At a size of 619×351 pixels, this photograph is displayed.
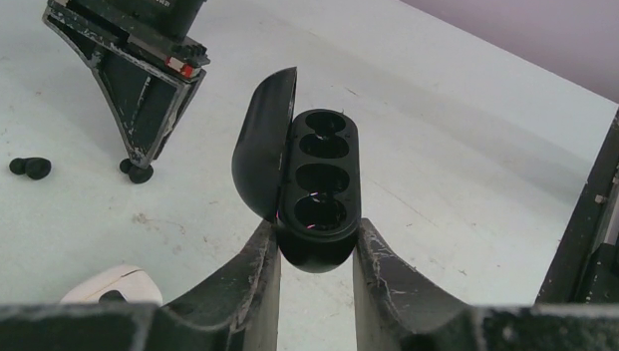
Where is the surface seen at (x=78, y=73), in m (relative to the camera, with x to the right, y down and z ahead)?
(-0.234, -0.104, 0.443)

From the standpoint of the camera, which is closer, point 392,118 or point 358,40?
point 392,118

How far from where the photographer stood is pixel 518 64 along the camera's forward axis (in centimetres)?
63.9

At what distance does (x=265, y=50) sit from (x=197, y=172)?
23.2 centimetres

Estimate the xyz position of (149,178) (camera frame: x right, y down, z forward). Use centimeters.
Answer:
(-13.1, 0.3, 35.6)

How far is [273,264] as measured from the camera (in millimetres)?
106

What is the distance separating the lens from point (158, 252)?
308 mm

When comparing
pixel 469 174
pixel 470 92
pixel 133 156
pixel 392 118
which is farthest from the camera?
pixel 470 92

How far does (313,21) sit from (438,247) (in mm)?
406

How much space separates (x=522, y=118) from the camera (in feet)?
1.731

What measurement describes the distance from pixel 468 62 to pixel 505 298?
39.9cm

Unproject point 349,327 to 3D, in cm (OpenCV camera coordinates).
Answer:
(2.7, 10.3, 28.9)

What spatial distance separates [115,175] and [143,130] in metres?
0.055

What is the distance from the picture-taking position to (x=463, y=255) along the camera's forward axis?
35.0cm

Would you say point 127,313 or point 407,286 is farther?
point 407,286

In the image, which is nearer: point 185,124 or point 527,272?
point 527,272

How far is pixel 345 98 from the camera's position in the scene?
1.611 feet

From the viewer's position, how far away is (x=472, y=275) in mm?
337

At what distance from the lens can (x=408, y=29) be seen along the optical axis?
66.2cm

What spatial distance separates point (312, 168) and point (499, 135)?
429 mm

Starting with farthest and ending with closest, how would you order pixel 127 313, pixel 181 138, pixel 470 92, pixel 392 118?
pixel 470 92, pixel 392 118, pixel 181 138, pixel 127 313

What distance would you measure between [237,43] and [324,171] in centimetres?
45.5

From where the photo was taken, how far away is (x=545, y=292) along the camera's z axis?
34.1 centimetres
